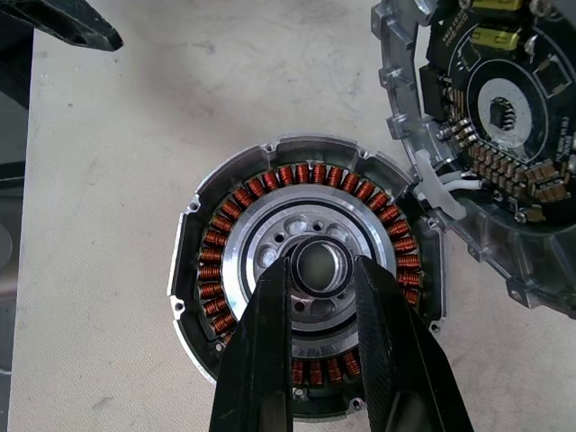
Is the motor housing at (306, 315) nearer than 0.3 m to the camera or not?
Yes.
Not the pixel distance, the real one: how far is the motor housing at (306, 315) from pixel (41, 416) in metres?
0.09 m.
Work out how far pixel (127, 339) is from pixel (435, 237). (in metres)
0.11 m.
